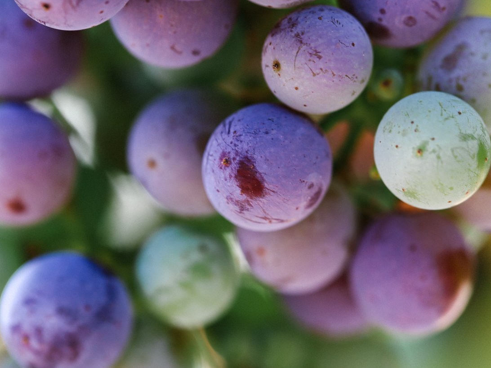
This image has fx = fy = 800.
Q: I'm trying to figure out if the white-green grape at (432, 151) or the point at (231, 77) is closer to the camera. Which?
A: The white-green grape at (432, 151)
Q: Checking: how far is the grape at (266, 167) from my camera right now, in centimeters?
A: 9.0 cm
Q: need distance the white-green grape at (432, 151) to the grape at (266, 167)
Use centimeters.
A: 1.8 cm
